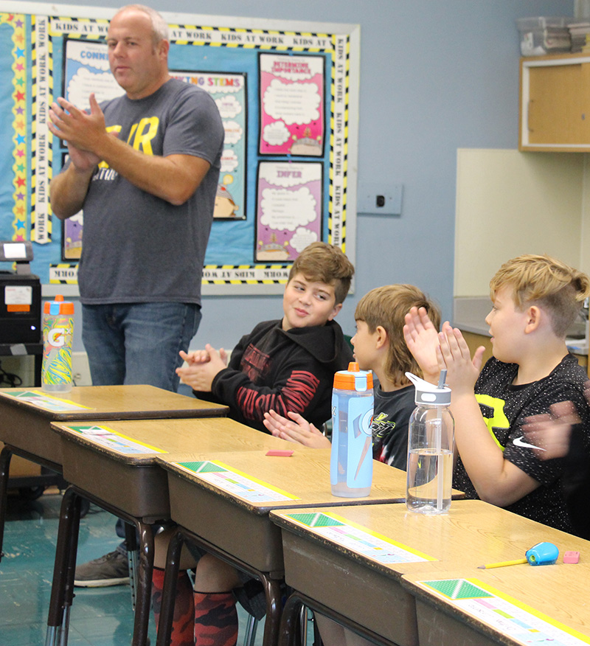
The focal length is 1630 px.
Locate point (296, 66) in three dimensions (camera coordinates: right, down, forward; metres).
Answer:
(0.01, -1.16, 7.33)

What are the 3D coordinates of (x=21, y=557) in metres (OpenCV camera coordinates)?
(-0.92, 0.79, 5.46)

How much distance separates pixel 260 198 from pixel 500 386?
4.15 meters

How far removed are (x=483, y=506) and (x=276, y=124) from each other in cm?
499

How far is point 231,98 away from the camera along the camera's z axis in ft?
23.7

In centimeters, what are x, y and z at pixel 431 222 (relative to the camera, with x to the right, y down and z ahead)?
(66, -49, 788)

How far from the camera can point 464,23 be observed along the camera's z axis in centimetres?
780

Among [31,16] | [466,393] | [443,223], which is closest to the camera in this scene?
[466,393]

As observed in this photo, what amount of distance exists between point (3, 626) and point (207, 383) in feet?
2.88

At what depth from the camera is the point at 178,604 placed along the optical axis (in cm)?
343

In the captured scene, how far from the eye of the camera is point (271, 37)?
7269 mm

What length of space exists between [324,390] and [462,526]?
1900 mm

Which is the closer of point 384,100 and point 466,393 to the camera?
point 466,393

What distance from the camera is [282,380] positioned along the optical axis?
13.7ft

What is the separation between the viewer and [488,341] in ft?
24.2

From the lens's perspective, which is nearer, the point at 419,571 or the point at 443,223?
the point at 419,571

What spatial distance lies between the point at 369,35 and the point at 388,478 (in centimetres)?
500

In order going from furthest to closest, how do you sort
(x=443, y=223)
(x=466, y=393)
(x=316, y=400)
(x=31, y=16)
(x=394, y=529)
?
(x=443, y=223), (x=31, y=16), (x=316, y=400), (x=466, y=393), (x=394, y=529)

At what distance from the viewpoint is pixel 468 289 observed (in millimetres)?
8010

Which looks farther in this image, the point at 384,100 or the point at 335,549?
the point at 384,100

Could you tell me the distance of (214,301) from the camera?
288 inches

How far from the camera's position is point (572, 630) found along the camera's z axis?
63.4 inches

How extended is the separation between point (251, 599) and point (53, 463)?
0.68 m
